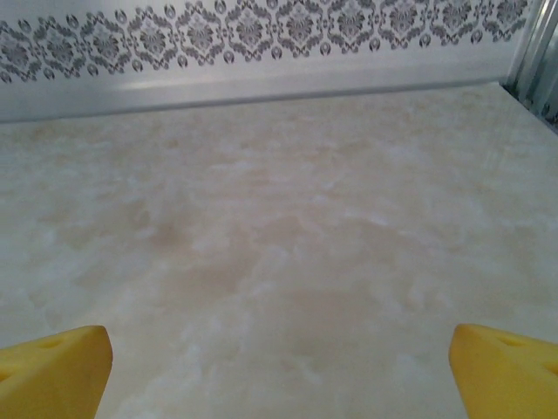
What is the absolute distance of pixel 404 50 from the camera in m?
0.42

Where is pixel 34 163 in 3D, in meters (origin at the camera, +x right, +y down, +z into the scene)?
(-0.258, -0.052, 0.357)

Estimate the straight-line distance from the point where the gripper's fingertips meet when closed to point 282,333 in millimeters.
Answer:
105

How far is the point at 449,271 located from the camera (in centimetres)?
21.4

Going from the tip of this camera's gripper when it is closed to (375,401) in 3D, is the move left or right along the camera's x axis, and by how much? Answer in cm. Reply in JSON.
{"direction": "right", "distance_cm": 4.6}

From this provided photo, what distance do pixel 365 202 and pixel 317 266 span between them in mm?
73

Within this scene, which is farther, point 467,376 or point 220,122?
point 220,122

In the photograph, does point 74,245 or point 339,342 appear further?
point 74,245

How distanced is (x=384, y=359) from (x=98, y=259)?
0.668 feet

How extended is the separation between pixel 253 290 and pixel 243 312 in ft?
0.05

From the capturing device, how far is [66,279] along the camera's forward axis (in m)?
0.24

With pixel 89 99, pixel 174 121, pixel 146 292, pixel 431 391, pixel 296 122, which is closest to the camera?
pixel 431 391

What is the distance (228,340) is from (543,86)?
458 mm

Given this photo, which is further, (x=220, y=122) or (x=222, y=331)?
(x=220, y=122)

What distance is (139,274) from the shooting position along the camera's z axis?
0.768 ft

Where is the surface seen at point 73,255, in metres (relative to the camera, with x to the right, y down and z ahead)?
(-0.153, 0.031, 0.253)

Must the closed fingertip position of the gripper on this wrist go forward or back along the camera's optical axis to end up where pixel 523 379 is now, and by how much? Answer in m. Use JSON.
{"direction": "back", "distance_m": 0.025}

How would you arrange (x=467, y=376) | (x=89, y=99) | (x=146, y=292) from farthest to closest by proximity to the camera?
(x=89, y=99), (x=146, y=292), (x=467, y=376)

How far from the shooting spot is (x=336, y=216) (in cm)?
25.9

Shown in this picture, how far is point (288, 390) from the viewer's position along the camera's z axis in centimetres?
17.0

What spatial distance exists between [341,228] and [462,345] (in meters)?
0.16

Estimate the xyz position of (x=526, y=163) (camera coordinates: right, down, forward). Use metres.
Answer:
(0.208, -0.042, 0.286)

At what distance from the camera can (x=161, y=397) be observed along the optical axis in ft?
0.57

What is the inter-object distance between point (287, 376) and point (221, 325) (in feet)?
0.16

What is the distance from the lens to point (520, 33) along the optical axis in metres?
0.40

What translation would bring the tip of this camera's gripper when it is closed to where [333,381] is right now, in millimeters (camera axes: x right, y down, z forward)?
(27, 49, 79)

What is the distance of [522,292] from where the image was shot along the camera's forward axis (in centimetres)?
19.9
